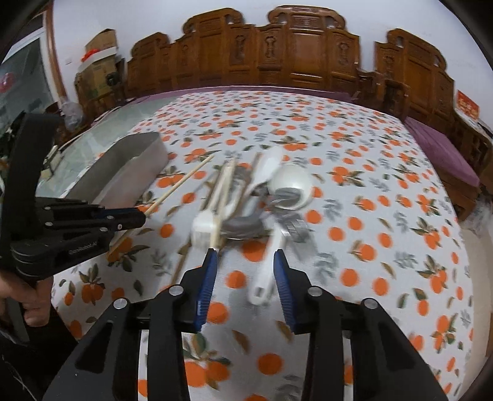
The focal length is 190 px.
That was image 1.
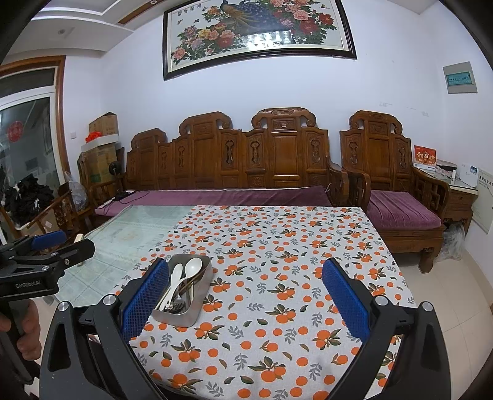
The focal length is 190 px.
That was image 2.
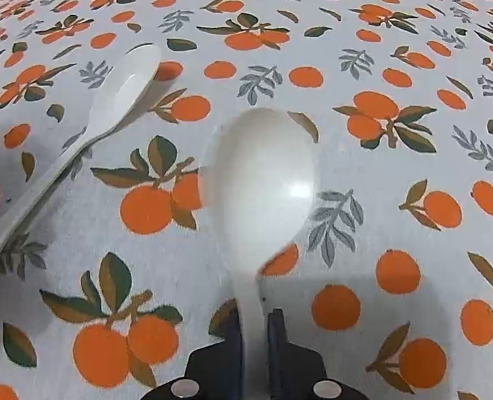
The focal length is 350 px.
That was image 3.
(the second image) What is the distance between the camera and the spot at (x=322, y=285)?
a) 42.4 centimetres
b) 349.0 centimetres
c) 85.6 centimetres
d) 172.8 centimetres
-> a) 42.4 centimetres
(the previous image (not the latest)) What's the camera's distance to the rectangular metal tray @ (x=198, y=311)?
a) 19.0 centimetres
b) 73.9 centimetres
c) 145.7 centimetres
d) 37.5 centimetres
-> d) 37.5 centimetres
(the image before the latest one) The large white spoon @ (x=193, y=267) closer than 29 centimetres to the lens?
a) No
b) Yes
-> a) No
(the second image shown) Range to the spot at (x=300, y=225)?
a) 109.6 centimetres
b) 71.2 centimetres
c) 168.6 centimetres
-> b) 71.2 centimetres
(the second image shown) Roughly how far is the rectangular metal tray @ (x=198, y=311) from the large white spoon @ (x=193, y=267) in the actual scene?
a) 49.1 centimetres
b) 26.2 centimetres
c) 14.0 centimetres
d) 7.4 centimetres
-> c) 14.0 centimetres
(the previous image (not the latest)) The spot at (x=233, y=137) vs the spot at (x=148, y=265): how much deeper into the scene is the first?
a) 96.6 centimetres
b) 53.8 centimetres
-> a) 96.6 centimetres
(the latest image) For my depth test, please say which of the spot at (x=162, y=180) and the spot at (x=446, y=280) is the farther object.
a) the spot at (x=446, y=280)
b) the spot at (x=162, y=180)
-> b) the spot at (x=162, y=180)
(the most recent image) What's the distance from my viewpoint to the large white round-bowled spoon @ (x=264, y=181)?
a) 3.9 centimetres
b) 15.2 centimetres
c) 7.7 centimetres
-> b) 15.2 centimetres
